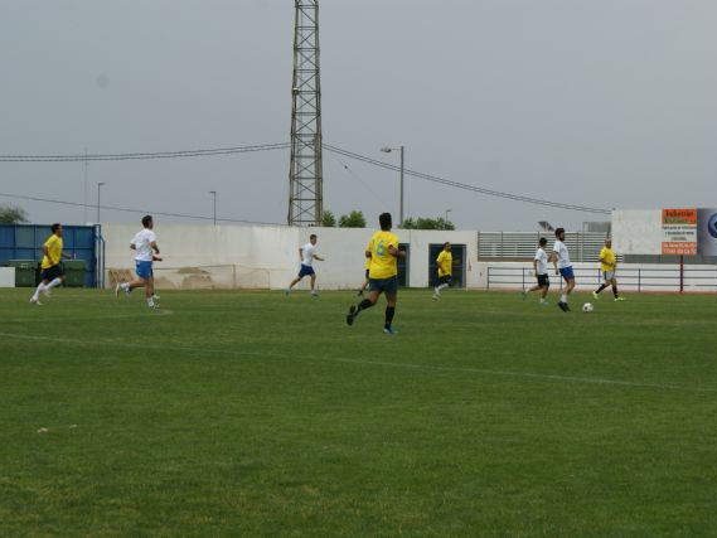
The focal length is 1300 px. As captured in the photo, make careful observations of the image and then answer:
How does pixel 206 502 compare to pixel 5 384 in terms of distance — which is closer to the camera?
pixel 206 502

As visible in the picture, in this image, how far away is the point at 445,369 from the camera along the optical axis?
48.2 feet

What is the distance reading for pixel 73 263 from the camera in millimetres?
61610

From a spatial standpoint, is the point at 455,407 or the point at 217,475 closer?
the point at 217,475

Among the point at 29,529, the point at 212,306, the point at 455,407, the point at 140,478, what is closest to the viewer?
the point at 29,529

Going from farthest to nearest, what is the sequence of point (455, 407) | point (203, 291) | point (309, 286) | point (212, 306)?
point (309, 286), point (203, 291), point (212, 306), point (455, 407)

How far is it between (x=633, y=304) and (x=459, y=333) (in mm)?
18699

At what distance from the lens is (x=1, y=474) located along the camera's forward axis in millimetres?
7797

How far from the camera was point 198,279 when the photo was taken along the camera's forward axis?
6709 cm

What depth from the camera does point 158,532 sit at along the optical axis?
253 inches

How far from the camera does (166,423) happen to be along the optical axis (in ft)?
32.5

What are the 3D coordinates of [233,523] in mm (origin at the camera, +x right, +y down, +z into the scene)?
(-637, 1299, 6645)

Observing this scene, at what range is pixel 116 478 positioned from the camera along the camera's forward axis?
7732mm

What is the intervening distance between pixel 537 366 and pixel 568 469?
720 centimetres

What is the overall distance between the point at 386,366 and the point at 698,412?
486cm

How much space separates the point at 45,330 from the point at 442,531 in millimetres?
15271

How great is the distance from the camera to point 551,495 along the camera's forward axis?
7366 mm

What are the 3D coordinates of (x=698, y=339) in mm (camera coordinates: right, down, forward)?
(5339, 1107, 20525)

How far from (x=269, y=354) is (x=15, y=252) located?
172 ft

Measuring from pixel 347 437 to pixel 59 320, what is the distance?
1557 cm

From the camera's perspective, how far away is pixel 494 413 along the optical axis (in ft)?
35.3

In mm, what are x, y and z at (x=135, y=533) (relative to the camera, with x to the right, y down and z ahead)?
(-1099, 1304, 6408)

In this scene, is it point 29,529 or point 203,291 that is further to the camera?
point 203,291
